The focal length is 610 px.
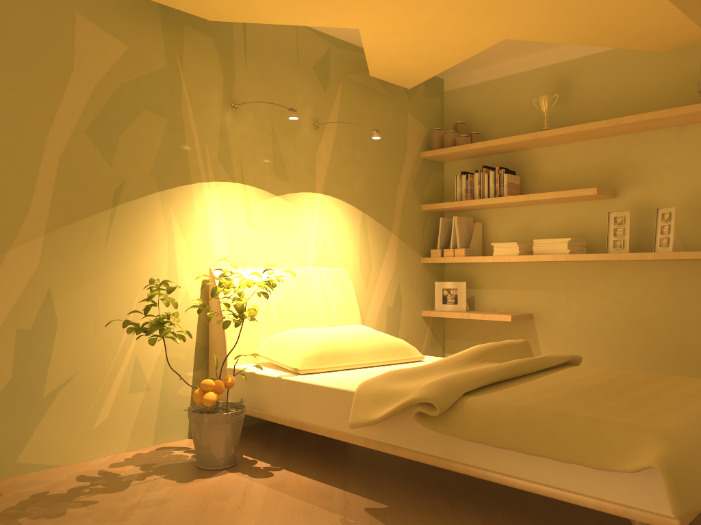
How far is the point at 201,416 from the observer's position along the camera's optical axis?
103 inches

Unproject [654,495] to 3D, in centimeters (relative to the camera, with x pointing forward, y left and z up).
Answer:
(165, -83, -64)

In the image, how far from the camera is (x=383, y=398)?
2276 millimetres

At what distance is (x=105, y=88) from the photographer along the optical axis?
9.39 feet

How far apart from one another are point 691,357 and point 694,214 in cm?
84

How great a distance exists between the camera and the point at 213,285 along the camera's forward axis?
3.18 m

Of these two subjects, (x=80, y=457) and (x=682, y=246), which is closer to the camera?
(x=80, y=457)

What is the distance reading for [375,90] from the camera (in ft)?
13.9

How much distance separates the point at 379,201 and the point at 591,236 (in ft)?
4.68

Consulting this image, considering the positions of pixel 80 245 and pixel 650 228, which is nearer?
pixel 80 245

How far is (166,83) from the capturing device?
10.1 feet

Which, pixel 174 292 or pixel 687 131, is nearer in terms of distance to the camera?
pixel 174 292

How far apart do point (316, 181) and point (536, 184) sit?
62.2 inches

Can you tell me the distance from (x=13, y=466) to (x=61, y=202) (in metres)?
1.15

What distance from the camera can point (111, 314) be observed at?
9.41 ft

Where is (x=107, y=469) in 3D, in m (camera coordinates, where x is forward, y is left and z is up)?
(2.65, 1.06, -0.91)

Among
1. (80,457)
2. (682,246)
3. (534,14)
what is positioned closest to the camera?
(80,457)

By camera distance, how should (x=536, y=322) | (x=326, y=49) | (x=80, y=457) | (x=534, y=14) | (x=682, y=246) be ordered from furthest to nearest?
(x=536, y=322), (x=326, y=49), (x=682, y=246), (x=534, y=14), (x=80, y=457)

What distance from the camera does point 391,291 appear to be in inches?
171

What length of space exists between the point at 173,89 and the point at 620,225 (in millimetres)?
2708

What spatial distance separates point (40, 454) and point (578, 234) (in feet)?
11.0

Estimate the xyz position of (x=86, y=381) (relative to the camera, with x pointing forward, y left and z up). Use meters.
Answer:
(2.78, 1.21, -0.54)

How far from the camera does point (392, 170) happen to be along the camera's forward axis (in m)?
4.36
